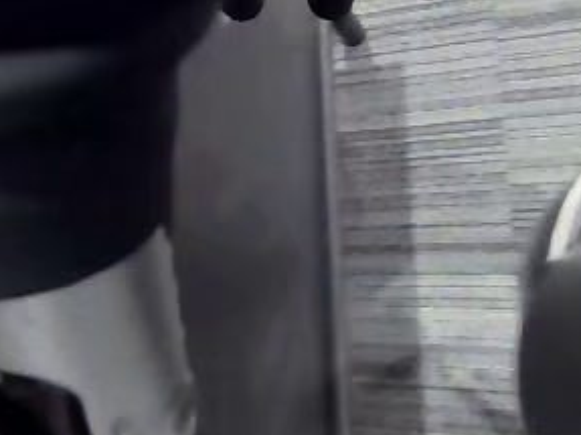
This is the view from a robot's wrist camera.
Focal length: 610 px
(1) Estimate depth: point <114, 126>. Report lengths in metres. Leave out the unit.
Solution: 0.059
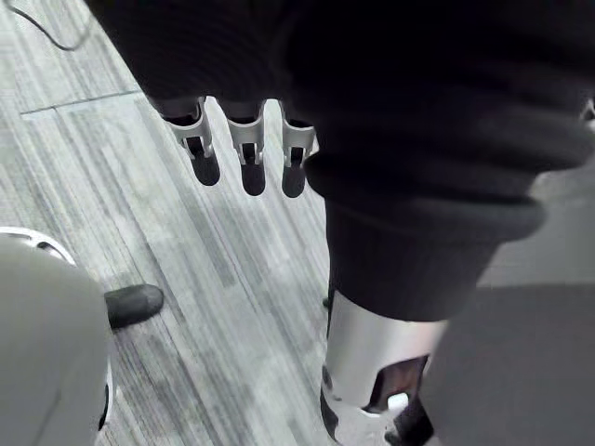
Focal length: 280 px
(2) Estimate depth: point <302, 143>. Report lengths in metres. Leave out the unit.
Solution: 0.151
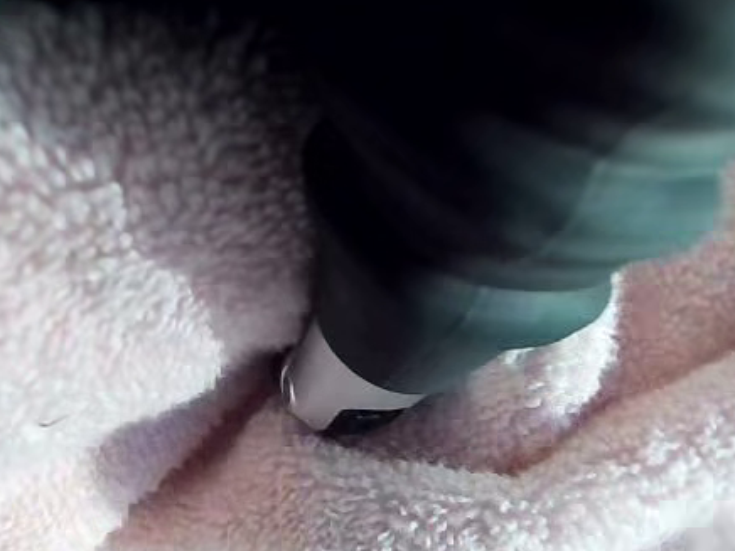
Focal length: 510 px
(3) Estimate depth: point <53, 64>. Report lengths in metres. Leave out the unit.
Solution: 0.070
